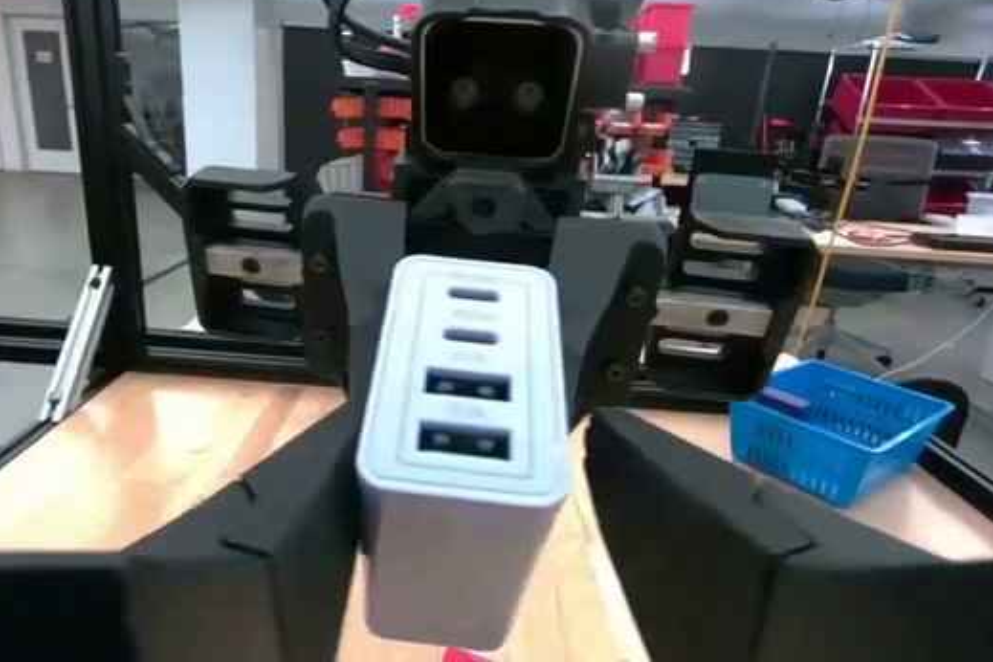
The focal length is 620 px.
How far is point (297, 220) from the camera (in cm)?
19.3
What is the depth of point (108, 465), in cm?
45.7
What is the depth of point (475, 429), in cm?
8.9
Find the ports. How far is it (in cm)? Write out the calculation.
Location: (465, 387)
Opposite edges: (425, 379), (507, 389)
Size in pixels = sqrt((507 - 425)**2 + (389 - 379)**2) = 83 px
Actual size ~ 1.3 cm
Depth = focal length * actual size / size in pixels = 620 * 1.3 / 83 = 9.7 cm
